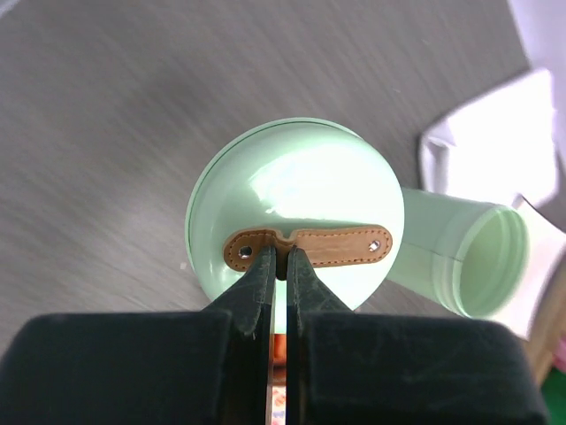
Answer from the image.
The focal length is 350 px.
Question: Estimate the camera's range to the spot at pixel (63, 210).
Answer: Depth: 27.2 centimetres.

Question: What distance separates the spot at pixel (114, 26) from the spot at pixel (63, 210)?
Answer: Approximately 14.9 centimetres.

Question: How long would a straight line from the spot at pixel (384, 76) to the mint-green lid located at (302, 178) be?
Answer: I'd say 31.2 centimetres.

